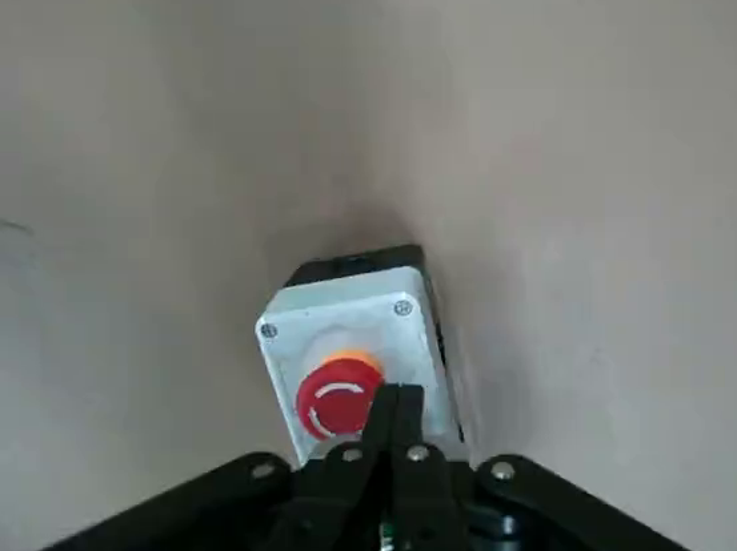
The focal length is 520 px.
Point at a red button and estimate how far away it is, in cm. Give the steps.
Position in the image: (336, 394)
Edges: (317, 438), (352, 359)
Size in the image = √((352 − 317)² + (438 − 359)²) = 86 px
Physical size ≈ 3.3 cm
Distance = focal length × physical size / size in the image = 520 × 3.3 / 86 = 20.0 cm
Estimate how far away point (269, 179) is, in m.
0.26
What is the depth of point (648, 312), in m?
0.28
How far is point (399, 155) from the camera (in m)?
0.26
